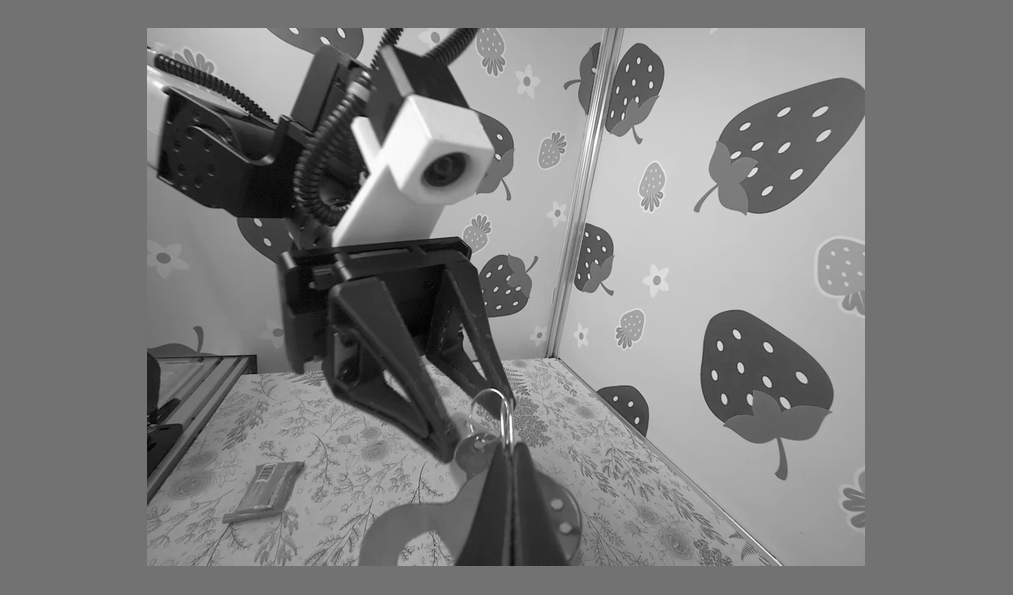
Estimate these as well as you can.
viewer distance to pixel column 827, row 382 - 38.0 centimeters.
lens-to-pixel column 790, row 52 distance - 42.8 centimeters.
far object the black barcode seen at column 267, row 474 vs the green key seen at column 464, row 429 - The black barcode.
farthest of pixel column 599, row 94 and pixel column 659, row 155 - Pixel column 599, row 94.
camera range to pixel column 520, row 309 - 86.7 centimeters.
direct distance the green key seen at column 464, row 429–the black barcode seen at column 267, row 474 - 41.8 centimeters.
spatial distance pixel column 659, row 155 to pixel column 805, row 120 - 24.3 centimeters.
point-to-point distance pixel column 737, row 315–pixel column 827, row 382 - 13.1 centimeters.
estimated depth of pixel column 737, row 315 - 48.0 centimeters.
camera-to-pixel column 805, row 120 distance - 40.9 centimeters.
